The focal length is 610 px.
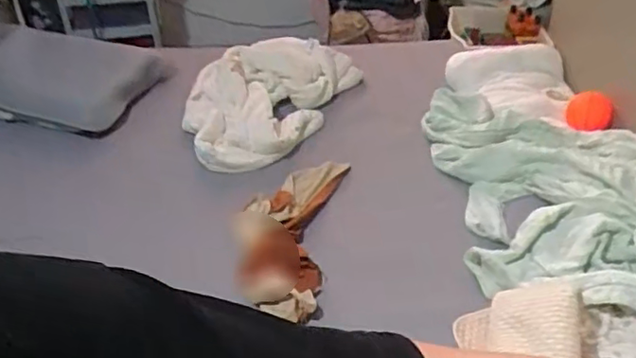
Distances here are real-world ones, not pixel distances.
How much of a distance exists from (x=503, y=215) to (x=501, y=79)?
593 millimetres

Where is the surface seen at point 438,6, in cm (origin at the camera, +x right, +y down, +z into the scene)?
(48.6, -69.6, 246.8)

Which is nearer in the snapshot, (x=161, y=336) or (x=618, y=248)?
(x=161, y=336)

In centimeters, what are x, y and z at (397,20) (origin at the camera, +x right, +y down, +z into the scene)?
(33.9, -67.2, 259.7)

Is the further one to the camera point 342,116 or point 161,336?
point 342,116

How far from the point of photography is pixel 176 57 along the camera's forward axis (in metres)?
1.911

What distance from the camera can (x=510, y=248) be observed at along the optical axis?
1309mm

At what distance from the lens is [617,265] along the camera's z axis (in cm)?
115.7

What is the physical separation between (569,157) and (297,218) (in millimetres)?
631

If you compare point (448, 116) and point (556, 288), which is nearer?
point (556, 288)

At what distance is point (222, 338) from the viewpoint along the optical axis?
29.5 centimetres

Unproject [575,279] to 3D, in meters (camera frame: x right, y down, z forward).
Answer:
(0.474, 0.185, 1.126)

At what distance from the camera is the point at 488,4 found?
213.7cm

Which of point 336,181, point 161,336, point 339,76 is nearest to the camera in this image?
point 161,336

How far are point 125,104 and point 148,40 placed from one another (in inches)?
35.37

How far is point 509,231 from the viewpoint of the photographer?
1.336m

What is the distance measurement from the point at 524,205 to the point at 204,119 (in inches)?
34.22

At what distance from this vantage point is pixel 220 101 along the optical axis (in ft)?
5.591

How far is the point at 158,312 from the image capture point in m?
0.291

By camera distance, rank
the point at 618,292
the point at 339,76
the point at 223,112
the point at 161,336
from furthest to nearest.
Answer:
the point at 339,76, the point at 223,112, the point at 618,292, the point at 161,336

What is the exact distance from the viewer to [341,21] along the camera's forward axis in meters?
2.536

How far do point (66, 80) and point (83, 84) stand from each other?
0.161ft

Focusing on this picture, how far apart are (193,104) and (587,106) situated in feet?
3.506
